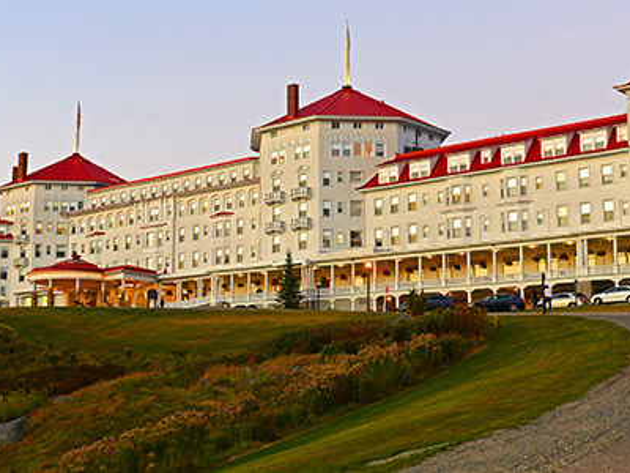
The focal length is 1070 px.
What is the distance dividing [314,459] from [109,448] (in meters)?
5.28

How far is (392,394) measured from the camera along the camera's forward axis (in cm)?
2525

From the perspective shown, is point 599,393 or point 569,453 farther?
point 599,393

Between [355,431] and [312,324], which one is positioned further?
[312,324]

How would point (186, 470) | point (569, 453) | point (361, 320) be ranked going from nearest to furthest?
point (569, 453)
point (186, 470)
point (361, 320)

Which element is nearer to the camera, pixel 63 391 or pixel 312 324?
pixel 63 391

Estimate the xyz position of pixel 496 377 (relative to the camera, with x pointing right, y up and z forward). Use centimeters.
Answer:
(406, -316, 2442)

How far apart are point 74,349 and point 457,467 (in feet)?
117

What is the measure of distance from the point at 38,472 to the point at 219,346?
22143mm

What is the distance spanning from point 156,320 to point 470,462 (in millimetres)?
42481

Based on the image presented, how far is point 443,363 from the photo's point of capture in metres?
29.1

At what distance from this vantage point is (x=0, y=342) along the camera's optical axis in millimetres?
49593

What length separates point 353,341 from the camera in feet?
110

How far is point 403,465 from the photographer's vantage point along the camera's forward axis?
1489 centimetres

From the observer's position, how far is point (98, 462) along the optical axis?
19.1 meters

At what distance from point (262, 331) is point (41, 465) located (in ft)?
82.2

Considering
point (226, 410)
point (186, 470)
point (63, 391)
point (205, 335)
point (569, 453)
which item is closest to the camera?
point (569, 453)

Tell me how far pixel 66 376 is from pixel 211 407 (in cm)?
1391

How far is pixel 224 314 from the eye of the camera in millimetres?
57920

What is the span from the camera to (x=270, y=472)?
15862 millimetres

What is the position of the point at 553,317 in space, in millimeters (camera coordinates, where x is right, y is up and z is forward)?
(8640, -2951, 39760)

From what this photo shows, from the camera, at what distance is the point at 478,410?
19206 millimetres

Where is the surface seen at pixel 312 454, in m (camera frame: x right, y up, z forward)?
(-0.04, -3.44, 16.97)
